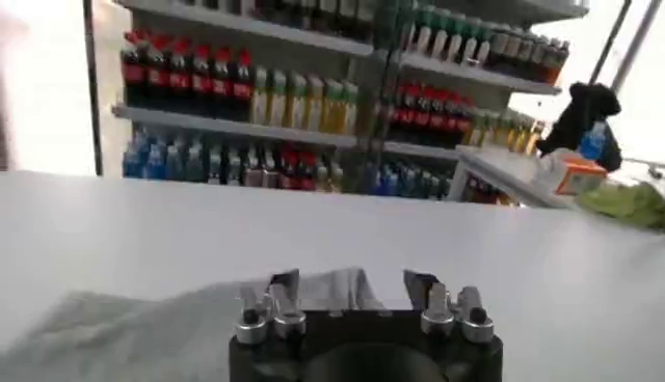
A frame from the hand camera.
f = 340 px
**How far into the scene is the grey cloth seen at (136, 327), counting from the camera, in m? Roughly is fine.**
0.29 meters

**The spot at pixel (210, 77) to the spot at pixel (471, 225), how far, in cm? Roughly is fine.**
102 centimeters

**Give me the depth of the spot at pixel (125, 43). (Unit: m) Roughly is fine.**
1.21 meters

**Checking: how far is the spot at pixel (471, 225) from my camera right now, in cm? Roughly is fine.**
64 centimeters

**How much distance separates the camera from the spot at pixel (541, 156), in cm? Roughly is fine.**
152 centimeters

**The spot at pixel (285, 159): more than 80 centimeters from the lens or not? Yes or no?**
yes

